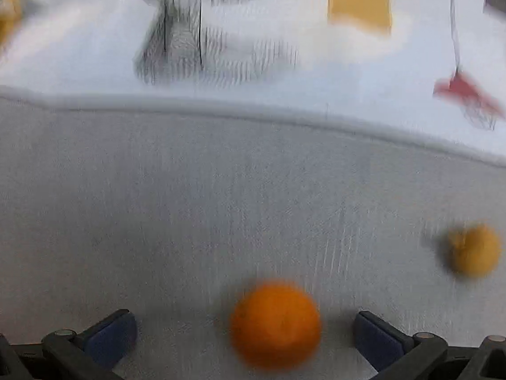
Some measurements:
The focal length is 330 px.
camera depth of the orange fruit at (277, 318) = 12.4 centimetres.
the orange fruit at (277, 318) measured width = 3.7 centimetres.
